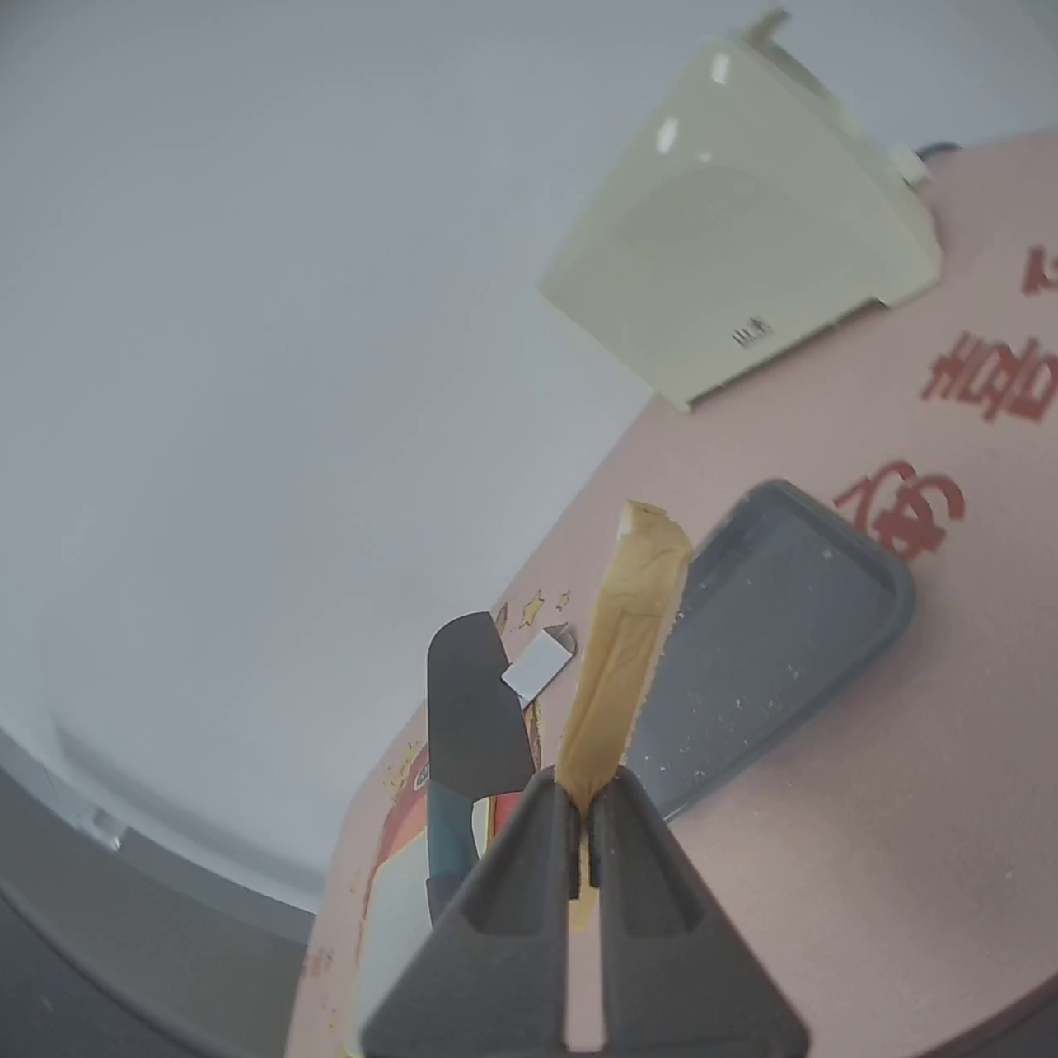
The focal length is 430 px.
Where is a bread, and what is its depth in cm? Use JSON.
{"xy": [624, 654], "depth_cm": 6.8}
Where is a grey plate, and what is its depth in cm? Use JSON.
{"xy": [769, 638], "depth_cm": 15.4}
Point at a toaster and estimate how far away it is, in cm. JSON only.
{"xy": [735, 234], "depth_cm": 18.9}
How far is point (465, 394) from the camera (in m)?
0.420
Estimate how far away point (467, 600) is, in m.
0.528
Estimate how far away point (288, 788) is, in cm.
69.1
